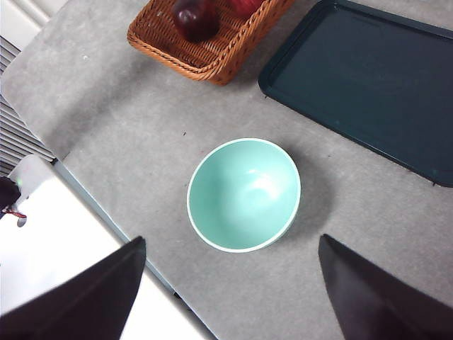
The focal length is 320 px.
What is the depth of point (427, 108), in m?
0.335
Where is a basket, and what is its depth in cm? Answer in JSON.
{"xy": [158, 32], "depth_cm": 49.7}
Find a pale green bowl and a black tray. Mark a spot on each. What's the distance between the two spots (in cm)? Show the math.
Pale green bowl: at (244, 190), depth: about 36.6 cm
Black tray: at (367, 71), depth: about 37.5 cm
Offset across the image: about 20.0 cm
Depth offset = 37.5 - 36.6 = 0.9 cm
Distance = sqrt(offset across the image^2 + depth offset^2) = sqrt(20.0^2 + 0.9^2) = 20.0 cm
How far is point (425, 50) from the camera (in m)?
0.359
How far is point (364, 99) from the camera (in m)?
0.363
